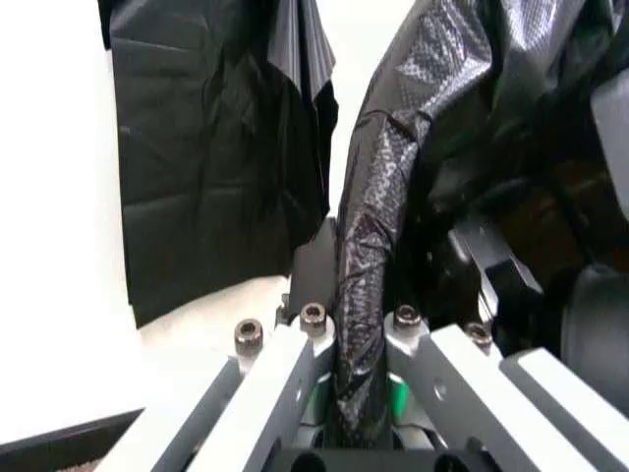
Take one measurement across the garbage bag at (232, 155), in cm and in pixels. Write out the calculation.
True span ≈ 21.9 cm
Endpoints: (119, 163), (329, 149)
Span in the image = √((329 - 119)² + (163 - 149)²) = 210 px
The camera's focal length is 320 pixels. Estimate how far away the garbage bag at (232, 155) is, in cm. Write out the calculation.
Depth = focal length × true span / span in the image = 320 × 21.9 / 210 = 33.4 cm
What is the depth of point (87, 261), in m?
0.37
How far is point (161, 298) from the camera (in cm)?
38.2
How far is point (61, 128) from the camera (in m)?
0.32
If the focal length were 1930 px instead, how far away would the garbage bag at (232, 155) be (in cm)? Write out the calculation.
Depth = focal length × true span / span in the image = 1930 × 21.9 / 210 = 201.3 cm
